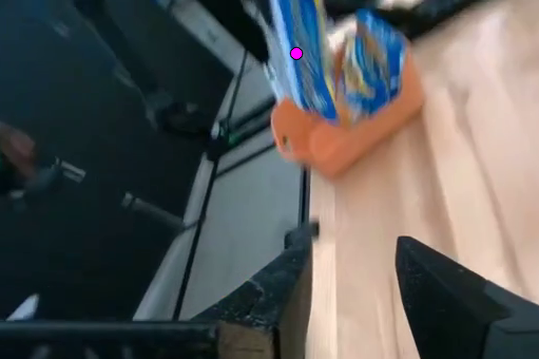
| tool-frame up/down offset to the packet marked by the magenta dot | 6 centimetres up |
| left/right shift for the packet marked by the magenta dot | 3 centimetres to the left |
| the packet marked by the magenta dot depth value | 27 centimetres |
